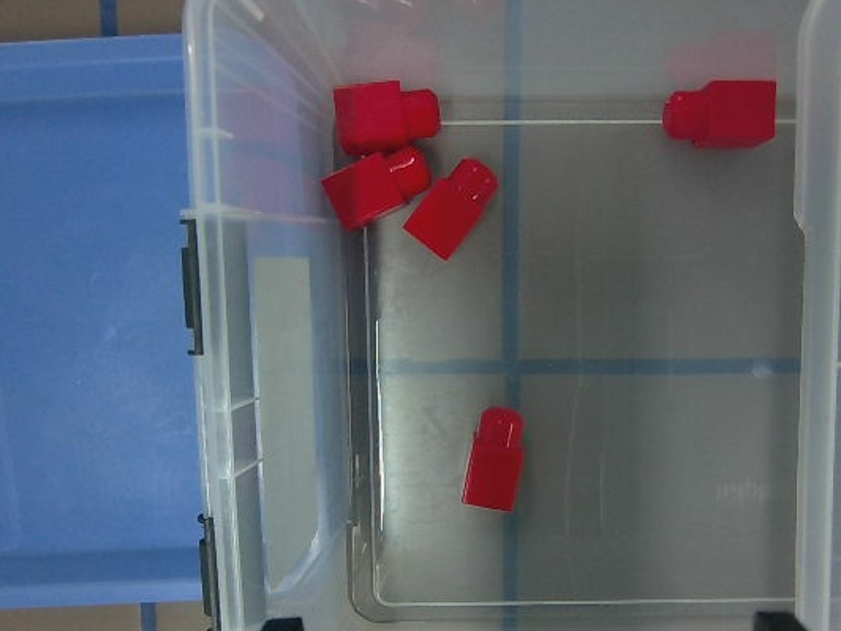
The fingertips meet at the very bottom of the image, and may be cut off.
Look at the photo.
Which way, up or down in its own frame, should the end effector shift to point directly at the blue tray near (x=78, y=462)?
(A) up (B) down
B
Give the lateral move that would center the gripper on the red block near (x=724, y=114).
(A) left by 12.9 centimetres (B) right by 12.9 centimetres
B
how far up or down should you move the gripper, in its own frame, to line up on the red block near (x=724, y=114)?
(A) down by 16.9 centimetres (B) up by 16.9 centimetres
B
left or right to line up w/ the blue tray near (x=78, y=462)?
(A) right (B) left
B
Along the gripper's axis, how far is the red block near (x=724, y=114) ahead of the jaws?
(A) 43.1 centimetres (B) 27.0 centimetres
B
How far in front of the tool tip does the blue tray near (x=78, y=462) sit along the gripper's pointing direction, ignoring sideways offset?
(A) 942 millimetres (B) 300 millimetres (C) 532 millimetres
B
